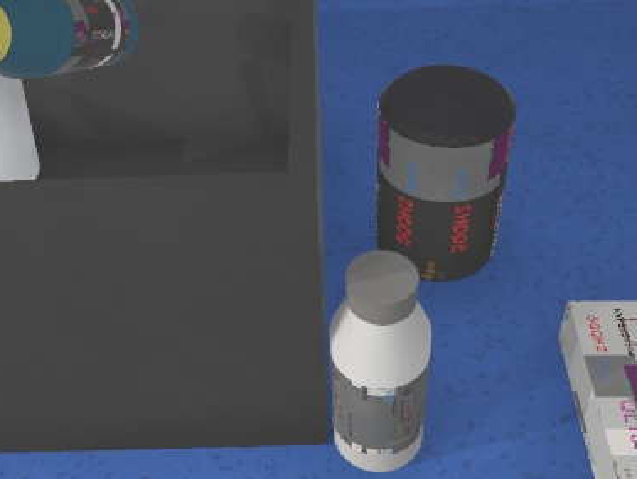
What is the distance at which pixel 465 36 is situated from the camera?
2.227 feet

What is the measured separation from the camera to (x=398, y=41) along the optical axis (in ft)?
2.220

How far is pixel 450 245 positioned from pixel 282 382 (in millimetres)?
139

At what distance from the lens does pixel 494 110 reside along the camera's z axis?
0.418 m

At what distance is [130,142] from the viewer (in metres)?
0.583

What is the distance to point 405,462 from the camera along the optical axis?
398 mm

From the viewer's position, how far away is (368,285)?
1.076 feet

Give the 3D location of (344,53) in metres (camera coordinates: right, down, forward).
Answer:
(0.022, -0.157, 0.666)

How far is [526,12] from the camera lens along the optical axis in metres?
0.704

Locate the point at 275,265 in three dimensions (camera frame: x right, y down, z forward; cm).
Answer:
(-1.7, 1.0, 31.6)

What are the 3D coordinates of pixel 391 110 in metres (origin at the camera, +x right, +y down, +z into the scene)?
(0.039, -0.069, 0.421)

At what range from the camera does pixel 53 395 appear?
376 millimetres

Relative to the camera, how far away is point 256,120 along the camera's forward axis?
57.2 cm
